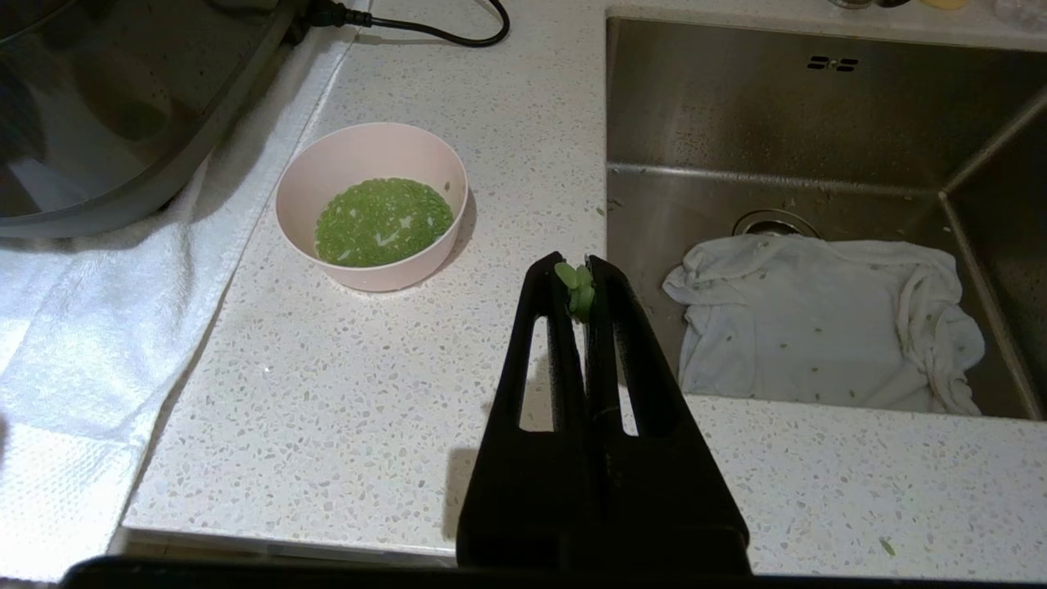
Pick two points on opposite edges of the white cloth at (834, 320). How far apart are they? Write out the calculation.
Actual size: about 29.8 cm
Opposite edges: (687, 309), (980, 332)
Size in pixels = sqrt((980 - 687)^2 + (332 - 309)^2) = 294 px
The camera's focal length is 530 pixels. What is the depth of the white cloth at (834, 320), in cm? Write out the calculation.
Distance from the camera = focal length * actual size / size in pixels = 530 * 29.8 / 294 = 53.7 cm
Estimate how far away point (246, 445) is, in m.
0.291
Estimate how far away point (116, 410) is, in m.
0.296
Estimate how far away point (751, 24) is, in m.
0.504
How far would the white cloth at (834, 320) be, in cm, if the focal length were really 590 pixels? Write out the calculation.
Distance from the camera = focal length * actual size / size in pixels = 590 * 29.8 / 294 = 59.8 cm
